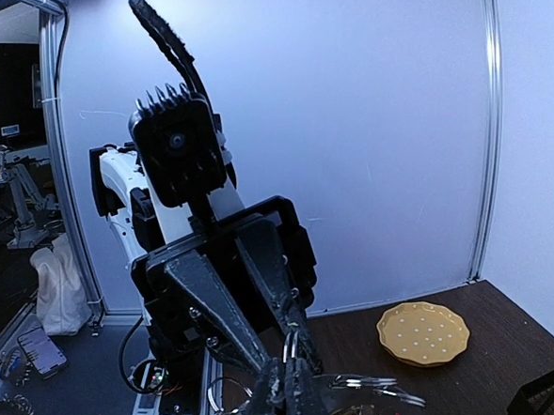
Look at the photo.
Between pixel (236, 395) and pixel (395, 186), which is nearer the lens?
pixel (236, 395)
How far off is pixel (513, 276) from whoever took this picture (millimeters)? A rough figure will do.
644
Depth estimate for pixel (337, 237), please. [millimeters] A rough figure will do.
716
